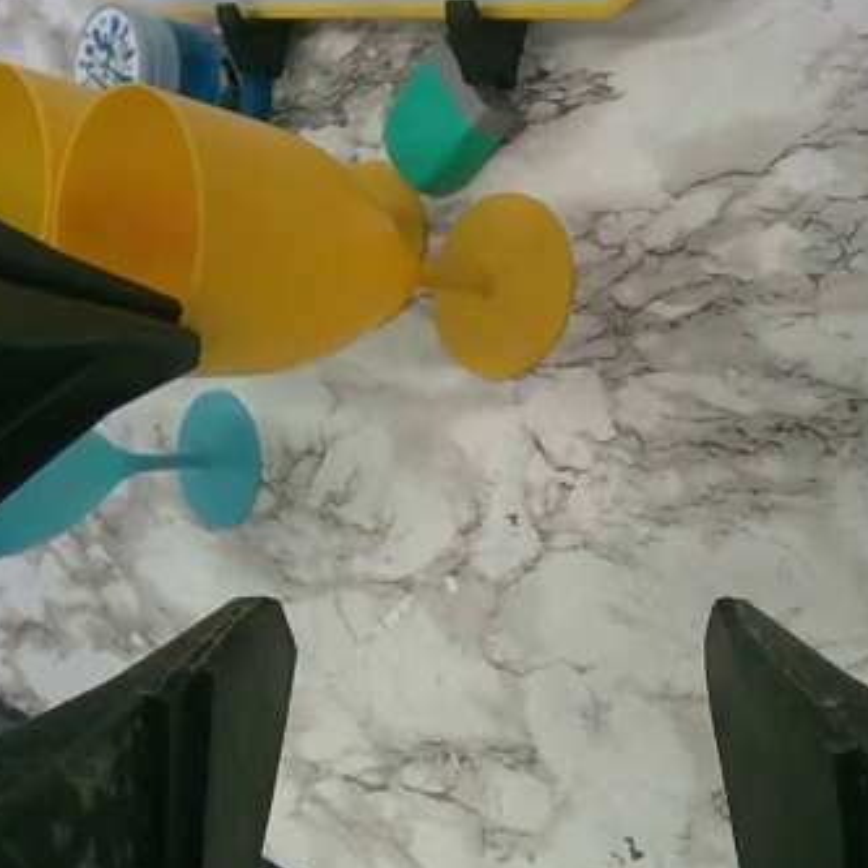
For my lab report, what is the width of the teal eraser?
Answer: 4.5 cm
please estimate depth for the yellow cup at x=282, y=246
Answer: 28.9 cm
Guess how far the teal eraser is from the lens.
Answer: 40.3 cm
